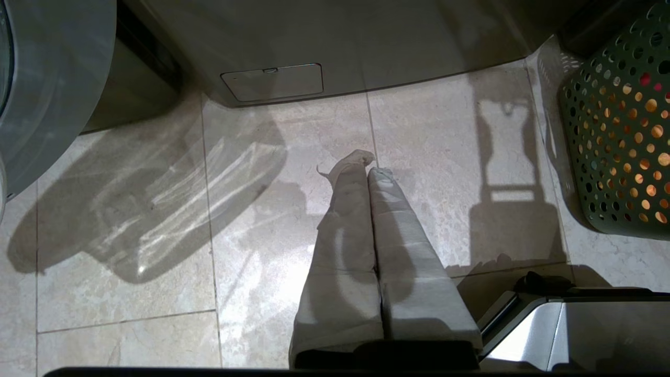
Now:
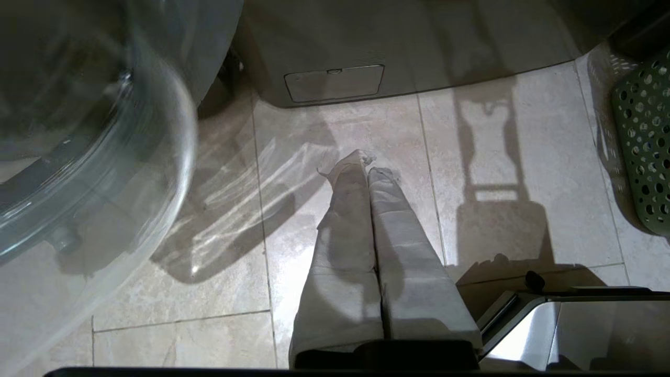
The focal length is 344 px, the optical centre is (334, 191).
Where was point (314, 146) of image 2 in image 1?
[262, 145]
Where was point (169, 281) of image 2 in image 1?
[115, 281]
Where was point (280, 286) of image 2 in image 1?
[226, 286]
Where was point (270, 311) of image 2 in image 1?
[215, 310]
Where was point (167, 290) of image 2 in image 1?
[113, 290]
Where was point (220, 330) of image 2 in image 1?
[166, 330]
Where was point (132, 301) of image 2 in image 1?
[77, 302]
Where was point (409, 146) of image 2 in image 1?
[358, 145]
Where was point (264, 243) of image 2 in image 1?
[210, 242]
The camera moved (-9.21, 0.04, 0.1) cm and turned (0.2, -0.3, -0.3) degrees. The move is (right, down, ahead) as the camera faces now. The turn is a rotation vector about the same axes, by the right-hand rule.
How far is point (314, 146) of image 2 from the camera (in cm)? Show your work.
In image 1: (262, 145)
Lens distortion: small
With the camera's turn undone = (262, 145) rotated by (-0.2, 0.3, 0.3) degrees = (264, 146)
Parallax in x = 264 - 314 = -50 px
Pixels from centre = 264 - 334 = -70 px
Depth = (focal length * move right - pixels from centre * move ahead) / parallax = (344 * (-9.21) - (-70) * 0.1) / (-50) = (-3168.24 - (-7)) / (-50) = -3161.24 / (-50) = 63.2 cm
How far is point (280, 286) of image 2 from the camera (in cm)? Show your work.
In image 1: (226, 286)
Lens distortion: small
With the camera's turn undone = (226, 286) rotated by (-0.2, 0.3, 0.3) degrees = (227, 287)
Parallax in x = 227 - 280 = -53 px
Pixels from centre = 227 - 334 = -107 px
Depth = (focal length * move right - pixels from centre * move ahead) / parallax = (344 * (-9.21) - (-107) * 0.1) / (-53) = (-3168.24 - (-10.7)) / (-53) = -3157.54 / (-53) = 59.6 cm
